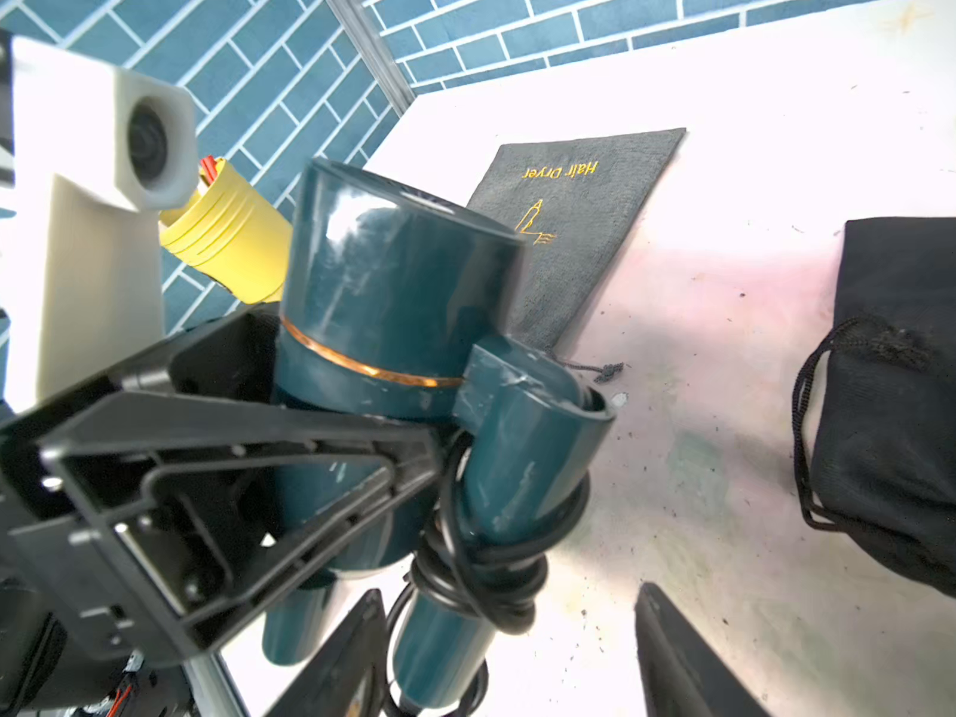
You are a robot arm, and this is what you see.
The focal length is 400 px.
Query: If a cursor moved straight across the picture from left to right, would it pass the black pouch near (938, 471) before the dark teal hair dryer near (405, 270)?
[A] yes
[B] no
Result: B
Query: Stitching this image onto the right end of a panorama, would the black pouch near (938, 471) sit nearer the stitch line than the far edge?
[A] no
[B] yes
Result: A
Query: Someone ordered these by distance from the lens, farthest first: the dark teal hair dryer near (405, 270), then the black pouch near (938, 471). Is that correct or wrong?
[A] correct
[B] wrong
Result: B
